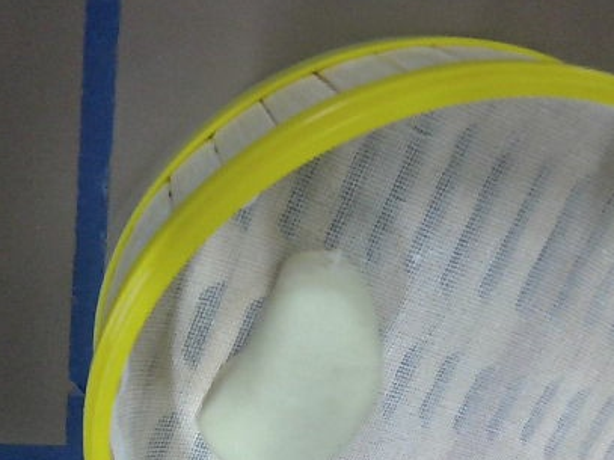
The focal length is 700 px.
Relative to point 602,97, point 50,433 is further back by 81 mm.
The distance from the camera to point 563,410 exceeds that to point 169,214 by 76 mm.
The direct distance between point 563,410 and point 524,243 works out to 71 mm.
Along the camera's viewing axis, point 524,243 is 225 mm out.
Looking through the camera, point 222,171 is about 171 mm away.
